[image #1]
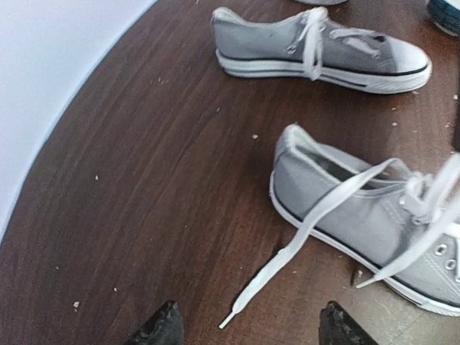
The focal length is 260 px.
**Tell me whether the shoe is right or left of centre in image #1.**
Right.

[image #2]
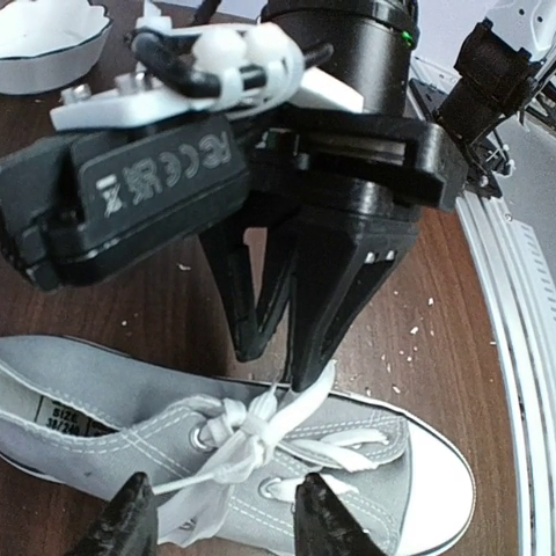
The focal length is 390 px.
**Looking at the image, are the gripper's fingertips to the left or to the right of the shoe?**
Right.

